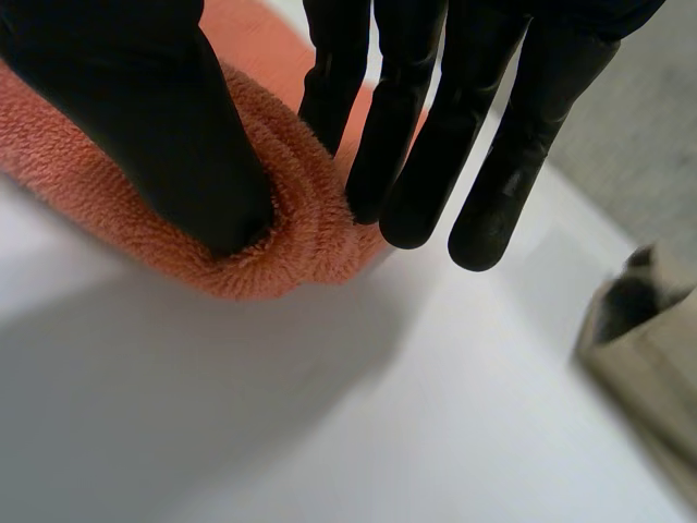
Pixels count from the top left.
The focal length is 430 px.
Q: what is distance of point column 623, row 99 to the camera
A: Approximately 518 millimetres.
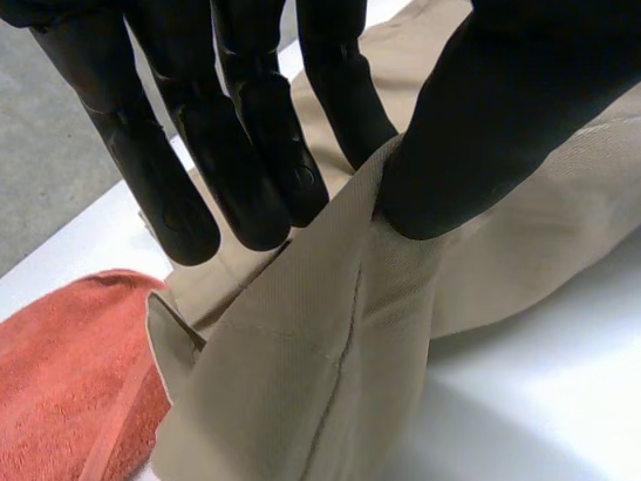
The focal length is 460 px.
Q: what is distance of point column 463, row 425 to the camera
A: Approximately 178 millimetres.
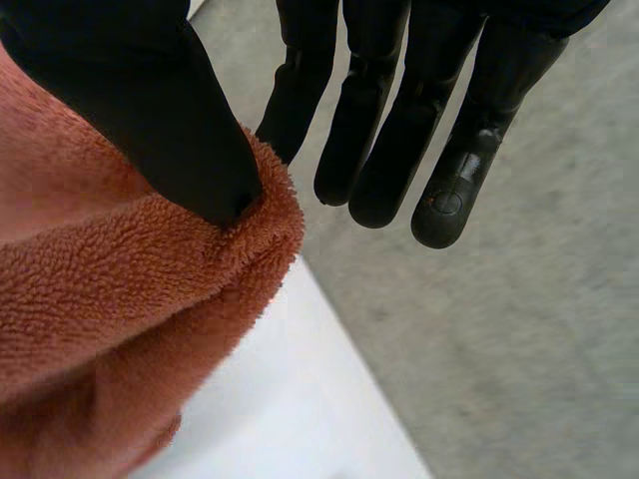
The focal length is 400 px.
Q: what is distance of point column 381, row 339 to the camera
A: Approximately 685 millimetres.
